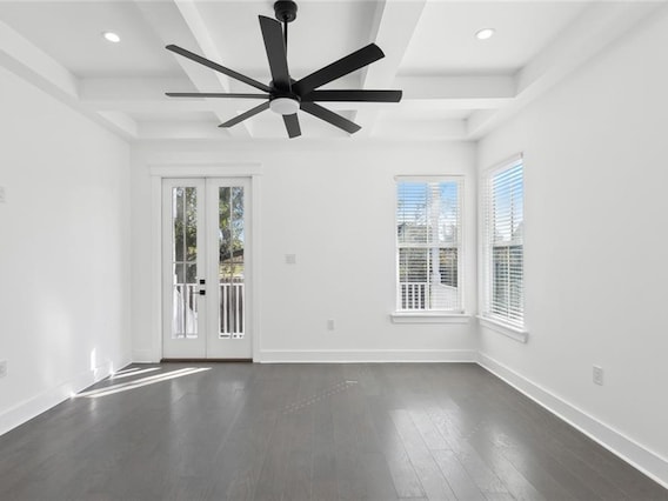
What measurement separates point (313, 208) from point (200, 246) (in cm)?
141

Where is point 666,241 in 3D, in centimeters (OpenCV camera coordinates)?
(182, -5, 228)

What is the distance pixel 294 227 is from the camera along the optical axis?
4693 mm

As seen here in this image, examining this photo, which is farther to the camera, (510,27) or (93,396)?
(93,396)

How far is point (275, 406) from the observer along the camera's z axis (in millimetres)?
3317

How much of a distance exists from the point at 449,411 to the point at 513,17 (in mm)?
2856

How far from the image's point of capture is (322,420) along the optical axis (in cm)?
304

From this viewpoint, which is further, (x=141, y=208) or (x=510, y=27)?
(x=141, y=208)

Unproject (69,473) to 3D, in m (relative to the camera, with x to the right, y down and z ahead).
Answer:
(-1.52, 1.28, 2.27)

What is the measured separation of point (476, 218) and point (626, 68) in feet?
7.72

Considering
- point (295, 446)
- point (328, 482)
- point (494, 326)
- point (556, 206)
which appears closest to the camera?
point (328, 482)

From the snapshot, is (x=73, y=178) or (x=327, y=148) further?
(x=327, y=148)

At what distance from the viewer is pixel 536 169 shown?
353 centimetres

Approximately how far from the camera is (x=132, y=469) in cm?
231

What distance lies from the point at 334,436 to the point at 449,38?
2.88 meters

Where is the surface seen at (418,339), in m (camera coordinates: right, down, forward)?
(0.97, 1.04, 4.75)

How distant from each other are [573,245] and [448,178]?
1960 millimetres

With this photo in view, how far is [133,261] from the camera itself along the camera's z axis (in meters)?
4.66

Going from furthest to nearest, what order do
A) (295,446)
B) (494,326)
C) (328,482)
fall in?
(494,326) → (295,446) → (328,482)

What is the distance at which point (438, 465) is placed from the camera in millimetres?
2408

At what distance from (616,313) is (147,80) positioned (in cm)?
393

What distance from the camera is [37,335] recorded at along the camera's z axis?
10.2ft

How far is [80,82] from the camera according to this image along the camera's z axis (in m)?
3.36
